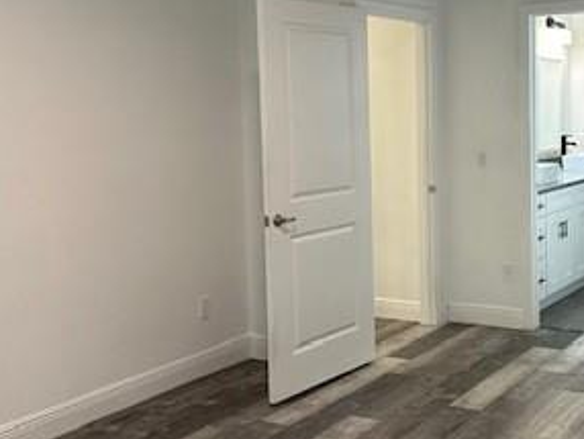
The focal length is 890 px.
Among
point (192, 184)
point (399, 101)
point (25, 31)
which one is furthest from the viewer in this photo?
point (399, 101)

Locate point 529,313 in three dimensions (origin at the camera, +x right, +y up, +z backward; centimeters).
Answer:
(152, -60, -560)

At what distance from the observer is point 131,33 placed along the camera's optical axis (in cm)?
446

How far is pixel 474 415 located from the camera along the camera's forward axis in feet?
13.8

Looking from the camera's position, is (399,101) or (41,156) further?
(399,101)

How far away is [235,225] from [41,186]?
134 cm

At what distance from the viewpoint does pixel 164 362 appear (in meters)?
4.76

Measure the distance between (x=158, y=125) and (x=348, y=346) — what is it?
1.56m

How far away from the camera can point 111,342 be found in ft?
14.6

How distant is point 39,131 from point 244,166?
1394 mm

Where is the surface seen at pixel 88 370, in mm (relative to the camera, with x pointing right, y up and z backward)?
(-944, -706, -4358)

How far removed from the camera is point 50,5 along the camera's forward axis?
13.3 ft

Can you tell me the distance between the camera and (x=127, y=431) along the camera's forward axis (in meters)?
4.23

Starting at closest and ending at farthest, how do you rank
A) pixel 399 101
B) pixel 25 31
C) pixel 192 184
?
1. pixel 25 31
2. pixel 192 184
3. pixel 399 101

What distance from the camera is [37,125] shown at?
404cm

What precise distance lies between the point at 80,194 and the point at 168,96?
752 mm

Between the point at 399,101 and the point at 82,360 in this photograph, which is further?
the point at 399,101

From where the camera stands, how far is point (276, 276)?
443cm

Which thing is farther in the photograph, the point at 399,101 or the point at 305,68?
the point at 399,101

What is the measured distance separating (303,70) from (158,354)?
1639mm

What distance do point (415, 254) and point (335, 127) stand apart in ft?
5.00

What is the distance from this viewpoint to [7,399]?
13.1ft

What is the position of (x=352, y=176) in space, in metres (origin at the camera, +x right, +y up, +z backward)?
(0.33, 0.24, -4.85)
